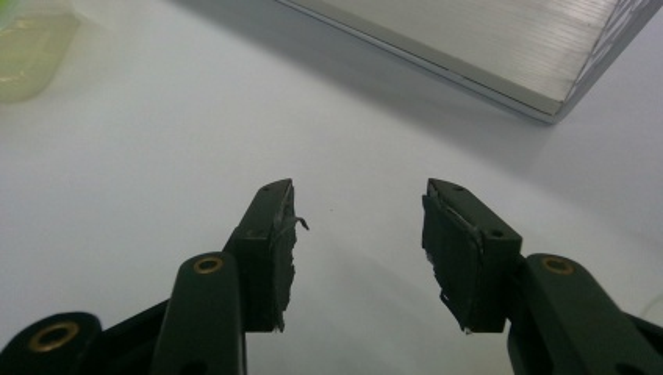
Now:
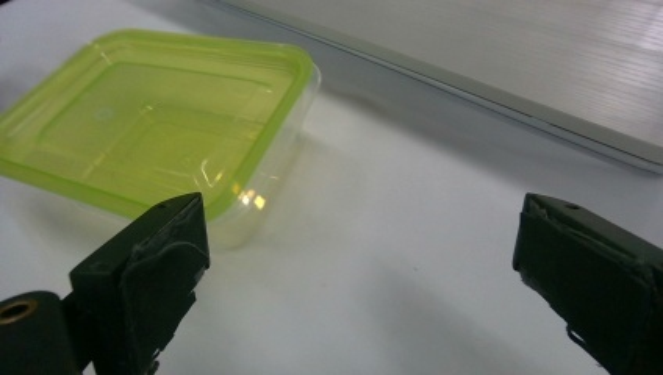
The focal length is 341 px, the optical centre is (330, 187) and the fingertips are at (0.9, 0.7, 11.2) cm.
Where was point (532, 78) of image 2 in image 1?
[450, 33]
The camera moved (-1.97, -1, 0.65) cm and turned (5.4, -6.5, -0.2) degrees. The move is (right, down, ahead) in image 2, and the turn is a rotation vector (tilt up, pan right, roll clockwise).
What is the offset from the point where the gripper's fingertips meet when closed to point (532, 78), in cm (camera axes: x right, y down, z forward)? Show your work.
Same point in image 1: (450, 33)
Lens distortion: small
Corrected for the turn = (450, 33) rotated by (-5.4, 6.5, 0.2) degrees = (490, 65)
Disparity in x = 490 - 532 = -42 px
Pixels from centre = 490 - 330 = 160 px
Depth = (focal length * move right - pixels from centre * move ahead) / disparity = (341 * (-1.97) - 160 * 0.65) / (-42) = (-671.77 - 104) / (-42) = -775.77 / (-42) = 18.5 cm
Right of the camera = (x - centre x) * depth / focal length = (532 - 330) * 18.5 / 341 = 11.0 cm
Down from the camera = (y - centre y) * depth / focal length = (78 - 187) * 18.5 / 341 = -5.9 cm
Offset = (right, down, depth) - fingertips = (11.0, -5.9, 18.5) - (0.9, 0.7, 11.2) = (10.1, -6.6, 7.3) cm
Between the fingers? no
